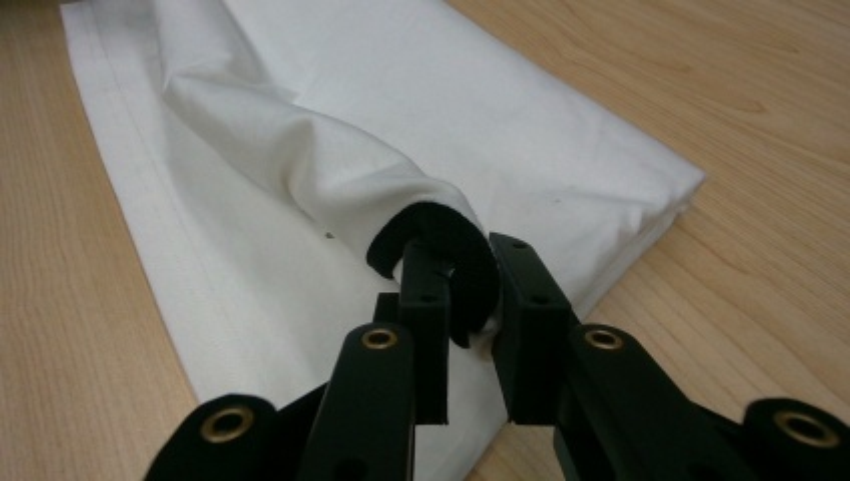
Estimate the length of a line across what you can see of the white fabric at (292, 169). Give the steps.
Actual span ≈ 20.0 cm
Endpoints: (128, 218), (568, 88)
Apparent span = √((568 - 128)² + (218 - 88)²) = 459 px
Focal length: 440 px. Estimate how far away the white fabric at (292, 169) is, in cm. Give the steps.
Depth = focal length × actual span / apparent span = 440 × 20.0 / 459 = 19.2 cm
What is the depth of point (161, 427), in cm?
13.3
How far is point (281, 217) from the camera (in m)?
0.178
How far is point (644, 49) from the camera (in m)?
0.248
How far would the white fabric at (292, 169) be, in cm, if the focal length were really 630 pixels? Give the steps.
Depth = focal length × actual span / apparent span = 630 × 20.0 / 459 = 27.5 cm
